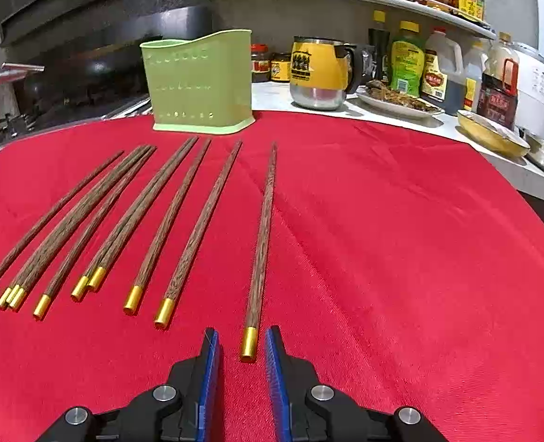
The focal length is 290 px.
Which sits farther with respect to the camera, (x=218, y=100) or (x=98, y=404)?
(x=218, y=100)

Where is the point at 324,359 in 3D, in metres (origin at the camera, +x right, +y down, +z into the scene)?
(0.025, 0.062, 0.120)

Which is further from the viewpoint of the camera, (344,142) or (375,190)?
(344,142)

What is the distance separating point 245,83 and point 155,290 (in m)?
0.301

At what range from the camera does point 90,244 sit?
0.587ft

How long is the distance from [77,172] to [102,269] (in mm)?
201

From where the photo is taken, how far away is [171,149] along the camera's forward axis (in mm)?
318

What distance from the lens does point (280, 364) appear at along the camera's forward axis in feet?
0.281

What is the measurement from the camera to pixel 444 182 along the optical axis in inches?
10.87

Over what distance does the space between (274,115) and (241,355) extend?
1.257 feet

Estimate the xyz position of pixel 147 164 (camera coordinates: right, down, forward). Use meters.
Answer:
(-0.130, -0.064, 0.287)

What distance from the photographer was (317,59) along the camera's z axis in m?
0.424

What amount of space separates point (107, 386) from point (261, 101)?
0.543m

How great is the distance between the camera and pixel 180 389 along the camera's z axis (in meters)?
0.069

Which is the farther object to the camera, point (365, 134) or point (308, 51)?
point (308, 51)

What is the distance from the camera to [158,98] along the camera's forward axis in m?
0.357

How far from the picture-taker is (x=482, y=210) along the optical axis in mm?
240

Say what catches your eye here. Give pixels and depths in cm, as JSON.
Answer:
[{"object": "yellow mug", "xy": [318, 72], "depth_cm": 43.5}]
